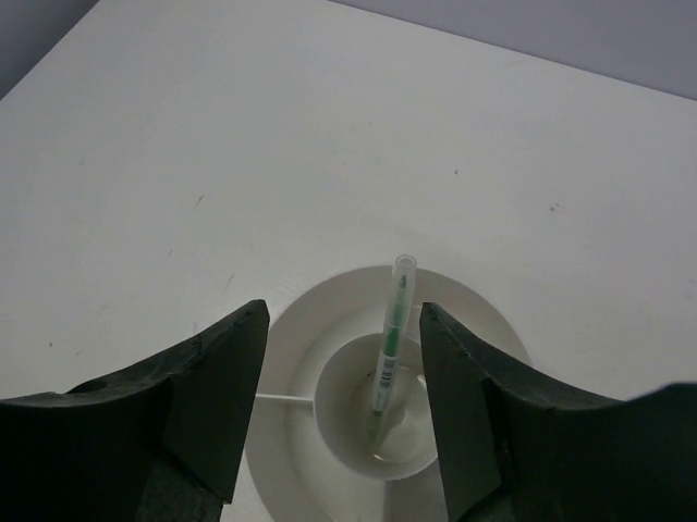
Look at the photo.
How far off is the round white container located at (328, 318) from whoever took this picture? 25 centimetres
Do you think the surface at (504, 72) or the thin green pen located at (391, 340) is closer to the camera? The thin green pen located at (391, 340)
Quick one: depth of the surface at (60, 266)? 37 centimetres
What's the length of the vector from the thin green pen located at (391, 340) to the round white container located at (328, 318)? 6 centimetres
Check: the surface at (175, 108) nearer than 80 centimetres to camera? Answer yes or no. Yes
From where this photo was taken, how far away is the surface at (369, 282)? 24 centimetres
